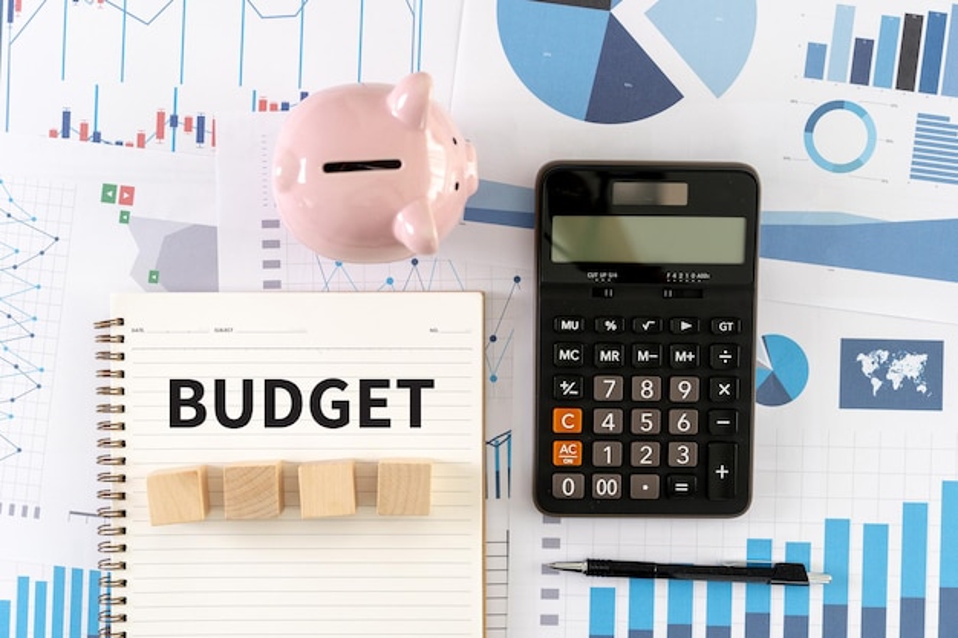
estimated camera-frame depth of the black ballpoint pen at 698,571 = 653mm
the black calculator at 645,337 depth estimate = 638mm
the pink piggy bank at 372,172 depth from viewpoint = 569mm
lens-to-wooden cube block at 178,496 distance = 629mm
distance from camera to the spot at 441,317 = 645mm
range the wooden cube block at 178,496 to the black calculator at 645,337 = 243mm
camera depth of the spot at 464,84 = 648mm
